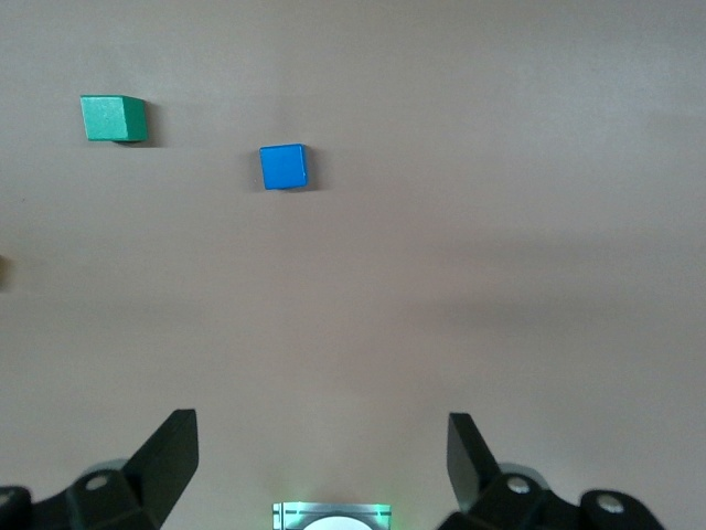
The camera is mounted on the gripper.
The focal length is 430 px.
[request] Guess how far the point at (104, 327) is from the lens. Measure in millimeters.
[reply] ~612 mm.
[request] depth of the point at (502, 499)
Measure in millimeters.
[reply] ~100 mm.
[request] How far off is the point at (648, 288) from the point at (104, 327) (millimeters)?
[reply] ~784 mm.
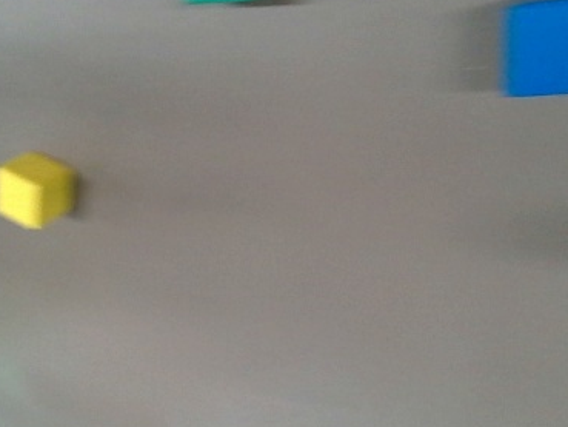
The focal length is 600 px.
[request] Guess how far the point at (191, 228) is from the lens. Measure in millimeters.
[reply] ~539 mm.
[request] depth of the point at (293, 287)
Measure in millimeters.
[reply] ~524 mm.
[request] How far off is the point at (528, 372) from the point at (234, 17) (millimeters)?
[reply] ~352 mm.
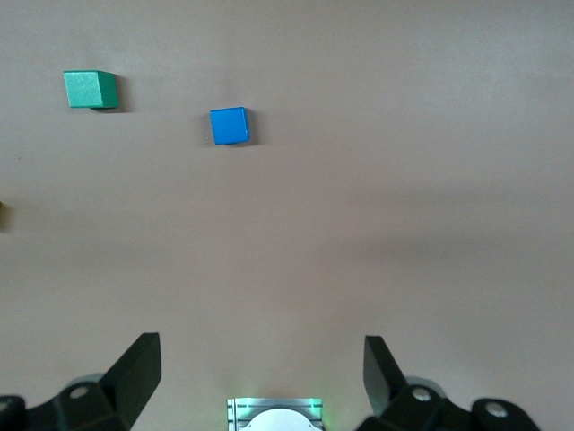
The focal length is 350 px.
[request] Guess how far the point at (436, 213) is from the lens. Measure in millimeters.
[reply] ~602 mm.
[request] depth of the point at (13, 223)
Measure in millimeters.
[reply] ~595 mm.
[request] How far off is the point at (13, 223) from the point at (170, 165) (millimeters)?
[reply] ~300 mm.
